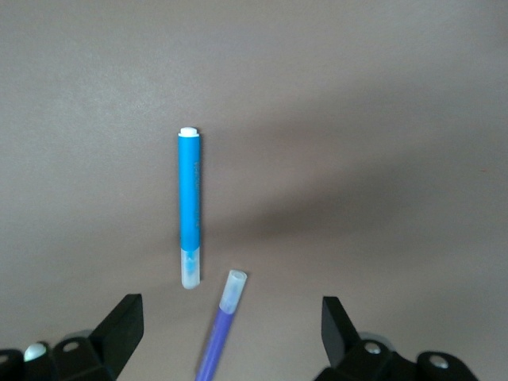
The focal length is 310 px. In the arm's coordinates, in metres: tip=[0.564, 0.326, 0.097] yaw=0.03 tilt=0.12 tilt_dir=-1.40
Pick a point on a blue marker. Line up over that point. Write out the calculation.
Blue marker: pixel (188, 207)
Where the gripper would land: (239, 234)
Offset right in the picture ≈ -0.039 m
Offset up in the picture ≈ 0.027 m
Picture right, in the arm's axes = (cos(yaw), sin(yaw)) = (cos(0.03), sin(0.03)) = (1.000, 0.030)
Picture up, in the arm's axes = (-sin(yaw), cos(yaw)) = (-0.030, 1.000)
Move = offset right · picture right + offset up · picture up = -0.039 · (1.000, 0.030) + 0.027 · (-0.030, 1.000) = (-0.040, 0.026) m
Goal = tip + move = (0.564, 0.326) + (-0.040, 0.026) = (0.524, 0.352) m
Length of the move = √((-0.040)² + 0.026²) = 0.048 m
Already lined up (within 0.02 m)? 0.048 ≥ 0.02, so no
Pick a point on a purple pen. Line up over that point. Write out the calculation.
Purple pen: pixel (220, 326)
Where the gripper would land: (239, 234)
Offset right in the picture ≈ -0.020 m
Offset up in the picture ≈ -0.085 m
Picture right, in the arm's axes = (cos(yaw), sin(yaw)) = (cos(0.03), sin(0.03)) = (1.000, 0.030)
Picture up, in the arm's axes = (-sin(yaw), cos(yaw)) = (-0.030, 1.000)
Move = offset right · picture right + offset up · picture up = -0.020 · (1.000, 0.030) + (-0.085) · (-0.030, 1.000) = (-0.017, -0.086) m
Goal = tip + move = (0.564, 0.326) + (-0.017, -0.086) = (0.547, 0.240) m
Length of the move = √((-0.017)² + (-0.086)²) = 0.088 m
Already lined up (within 0.02 m)? 0.088 ≥ 0.02, so no
